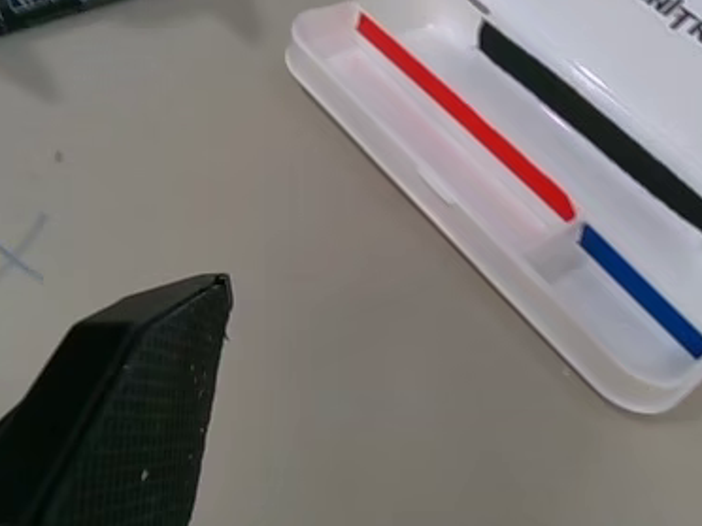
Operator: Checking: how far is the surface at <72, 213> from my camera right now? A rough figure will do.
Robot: Roughly 26 cm.
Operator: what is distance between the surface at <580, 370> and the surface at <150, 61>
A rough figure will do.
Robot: Roughly 21 cm.
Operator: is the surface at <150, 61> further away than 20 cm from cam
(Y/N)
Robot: Y
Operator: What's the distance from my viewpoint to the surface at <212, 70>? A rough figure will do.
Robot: Somewhere near 31 cm.
